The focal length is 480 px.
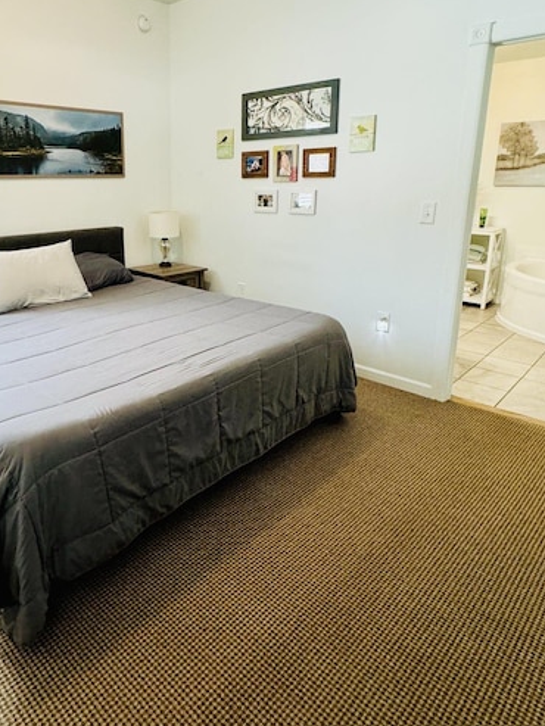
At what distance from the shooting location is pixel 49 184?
3.18 m

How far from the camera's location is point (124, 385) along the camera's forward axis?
1734 millimetres

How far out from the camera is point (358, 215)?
311 centimetres

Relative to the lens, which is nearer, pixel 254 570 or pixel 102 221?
pixel 254 570

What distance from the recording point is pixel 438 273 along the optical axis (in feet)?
9.61

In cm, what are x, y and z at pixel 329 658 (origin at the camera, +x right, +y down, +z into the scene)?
(14, 83, 156)

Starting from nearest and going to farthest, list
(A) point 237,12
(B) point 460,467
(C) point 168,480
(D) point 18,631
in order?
(D) point 18,631 → (C) point 168,480 → (B) point 460,467 → (A) point 237,12

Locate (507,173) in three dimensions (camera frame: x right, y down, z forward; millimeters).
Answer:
(2358, -2011, 5163)

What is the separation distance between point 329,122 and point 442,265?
45.7 inches

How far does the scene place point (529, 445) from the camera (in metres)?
2.76

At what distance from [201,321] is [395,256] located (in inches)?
52.6

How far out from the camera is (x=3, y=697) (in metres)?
1.34

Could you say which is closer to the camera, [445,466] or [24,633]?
[24,633]

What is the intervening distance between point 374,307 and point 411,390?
0.57m

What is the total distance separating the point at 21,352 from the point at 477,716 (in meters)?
1.93

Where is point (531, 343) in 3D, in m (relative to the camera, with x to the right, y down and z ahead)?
(2.08, -0.22, 4.39)

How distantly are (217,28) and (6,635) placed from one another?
12.8ft

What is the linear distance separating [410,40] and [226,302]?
5.93ft

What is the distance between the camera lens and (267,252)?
3.63 m

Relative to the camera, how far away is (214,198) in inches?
150

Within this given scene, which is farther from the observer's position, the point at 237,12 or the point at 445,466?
the point at 237,12

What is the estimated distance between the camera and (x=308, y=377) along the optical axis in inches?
94.6

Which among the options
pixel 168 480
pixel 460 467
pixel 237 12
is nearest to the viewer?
pixel 168 480
